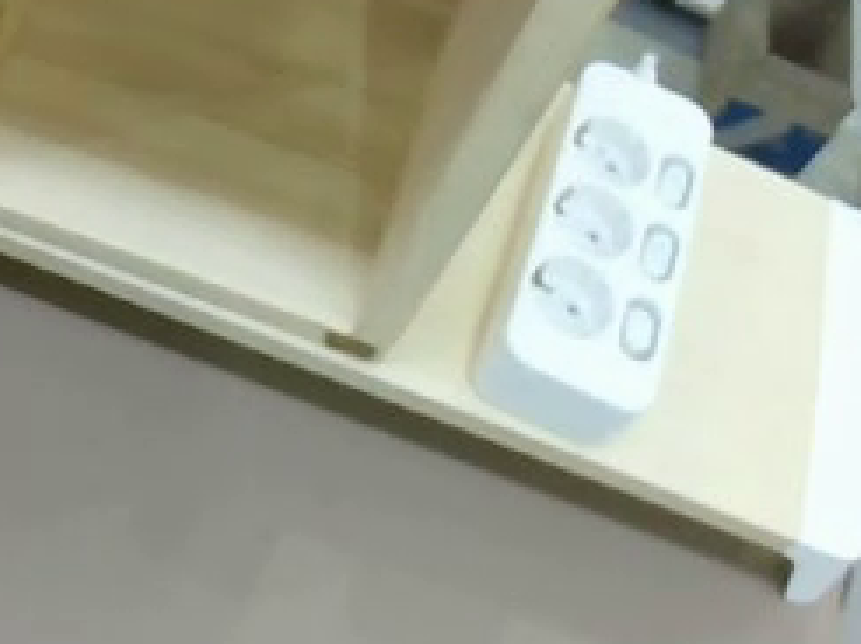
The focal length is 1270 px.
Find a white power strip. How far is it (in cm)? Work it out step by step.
Pixel: (603, 243)
Edges: (533, 221), (684, 277)
Span in the image = sqrt((684 - 533)**2 + (277 - 221)**2) = 161 px
True span ~ 7.1 cm
Depth = focal length * true span / span in the image = 1270 * 7.1 / 161 = 56.0 cm
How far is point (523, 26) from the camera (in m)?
0.339
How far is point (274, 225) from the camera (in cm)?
52.2
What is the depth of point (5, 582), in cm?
50.9
